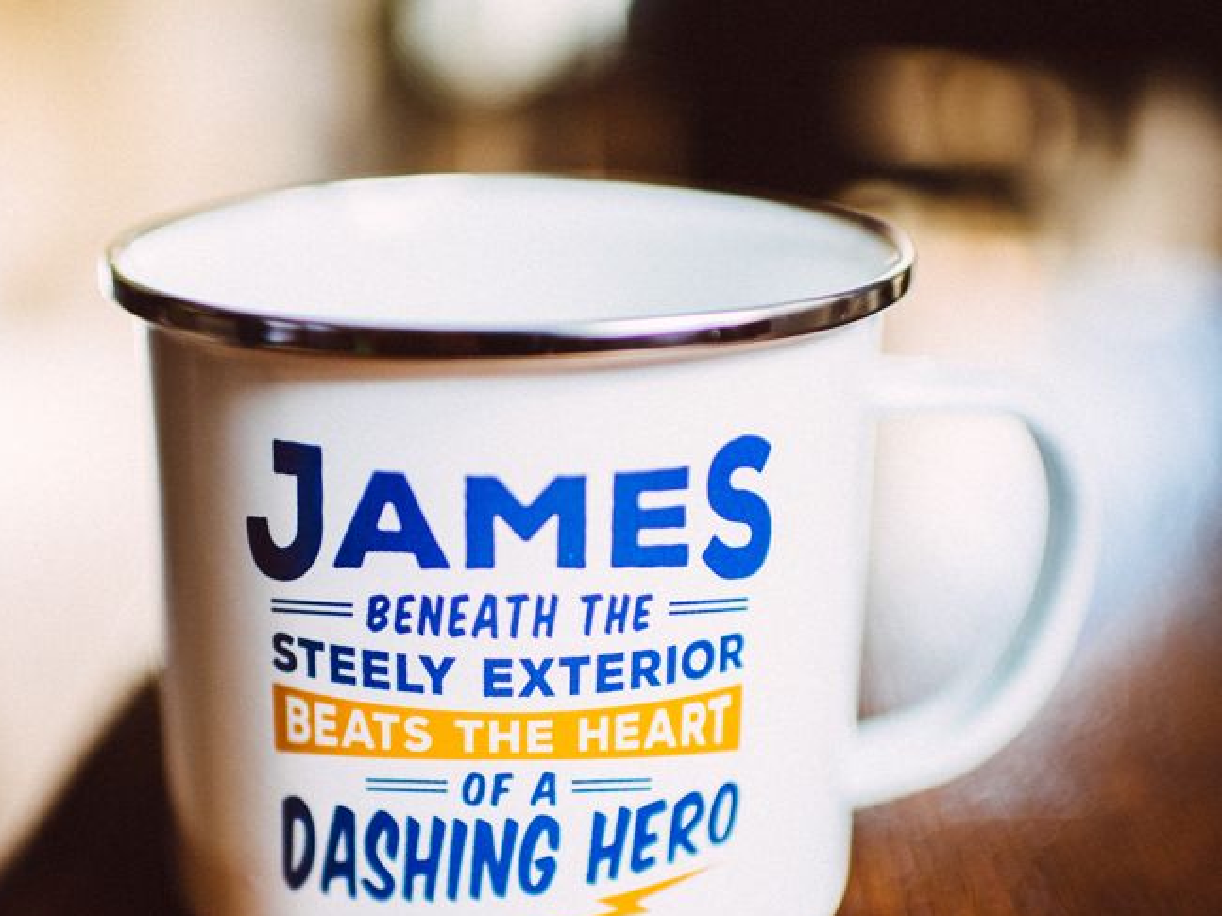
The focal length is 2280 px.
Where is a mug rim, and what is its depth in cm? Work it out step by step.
Pixel: (509, 337)
Endpoints: (112, 297), (905, 291)
Apparent span = √((905 − 112)² + (297 − 291)²) = 793 px
Real span ≈ 8.2 cm
Depth = focal length × real span / apparent span = 2280 × 8.2 / 793 = 23.6 cm
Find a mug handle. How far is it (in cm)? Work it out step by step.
Pixel: (1039, 629)
Endpoints: (952, 777), (1024, 391)
Apparent span = √((1024 − 952)² + (777 − 391)²) = 393 px
Real span ≈ 4.8 cm
Depth = focal length × real span / apparent span = 2280 × 4.8 / 393 = 27.8 cm
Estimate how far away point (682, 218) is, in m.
0.31
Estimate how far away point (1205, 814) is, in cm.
31.5
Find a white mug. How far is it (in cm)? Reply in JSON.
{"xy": [539, 592], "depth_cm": 24.2}
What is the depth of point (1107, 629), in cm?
37.6
